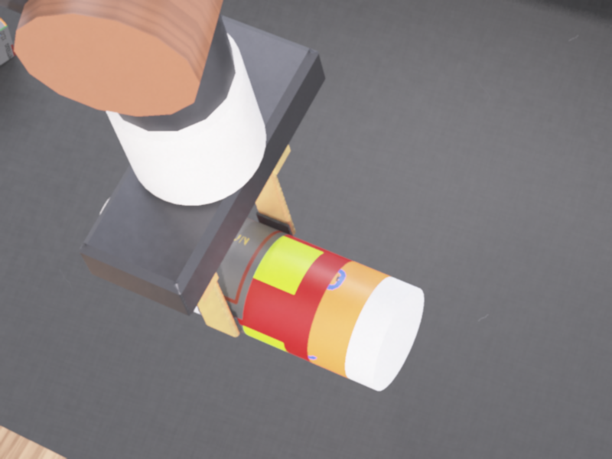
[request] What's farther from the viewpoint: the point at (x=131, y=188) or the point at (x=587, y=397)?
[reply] point at (x=587, y=397)
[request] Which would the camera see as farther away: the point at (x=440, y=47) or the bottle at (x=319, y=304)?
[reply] point at (x=440, y=47)
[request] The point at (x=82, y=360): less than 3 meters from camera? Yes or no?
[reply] Yes
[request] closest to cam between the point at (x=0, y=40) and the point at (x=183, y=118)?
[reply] point at (x=183, y=118)
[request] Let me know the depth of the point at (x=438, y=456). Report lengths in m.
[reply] 1.26
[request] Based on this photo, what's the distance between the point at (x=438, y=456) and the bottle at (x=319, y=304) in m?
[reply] 0.28
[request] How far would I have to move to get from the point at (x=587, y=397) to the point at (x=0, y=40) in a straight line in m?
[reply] 0.43
